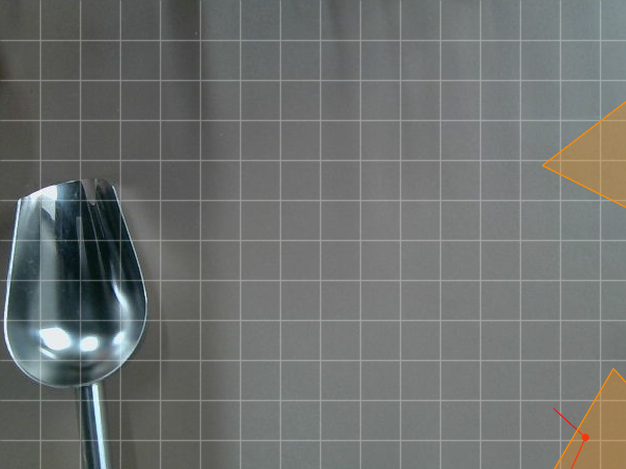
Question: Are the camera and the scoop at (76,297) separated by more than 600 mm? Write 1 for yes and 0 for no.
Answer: 0

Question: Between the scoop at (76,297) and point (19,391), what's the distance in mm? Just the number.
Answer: 99

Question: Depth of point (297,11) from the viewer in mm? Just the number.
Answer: 372

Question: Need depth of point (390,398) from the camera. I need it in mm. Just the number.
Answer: 378

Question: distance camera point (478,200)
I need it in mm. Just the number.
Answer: 377

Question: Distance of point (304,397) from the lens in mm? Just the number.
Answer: 377

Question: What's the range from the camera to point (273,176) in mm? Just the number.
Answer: 374

